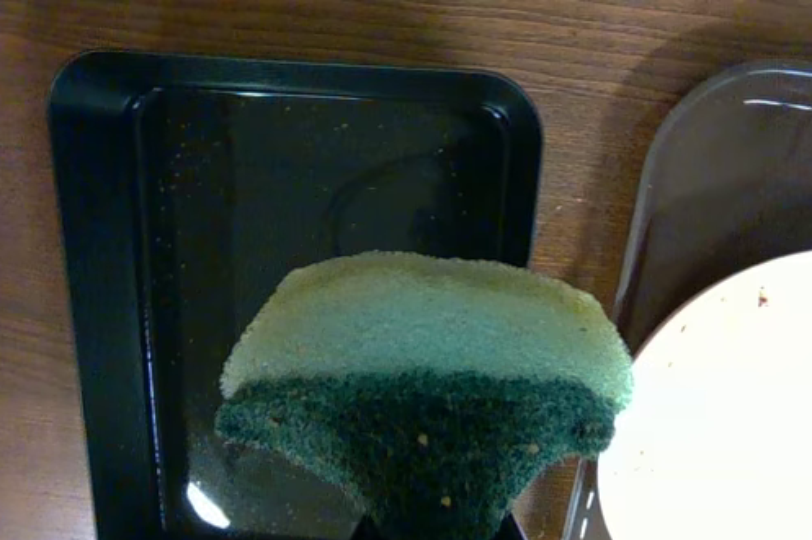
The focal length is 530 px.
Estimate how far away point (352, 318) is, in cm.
7.5
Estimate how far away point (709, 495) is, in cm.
26.4
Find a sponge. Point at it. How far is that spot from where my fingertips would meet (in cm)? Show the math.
Where the fingertips would meet: at (439, 482), depth ≈ 9.5 cm
Sponge: at (427, 374), depth ≈ 7.1 cm
Forward = object depth − fingertip depth = 7.1 − 9.5 = -2.4 cm
Right of the fingertips ≈ -0.1 cm
Down from the fingertips ≈ -2.3 cm
Distance = √(forward² + right² + down²) = √((-2.4)² + (-0.1)² + (-2.3)²) = 3.3 cm
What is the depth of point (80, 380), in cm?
22.7
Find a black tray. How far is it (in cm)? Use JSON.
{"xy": [249, 168], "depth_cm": 24.3}
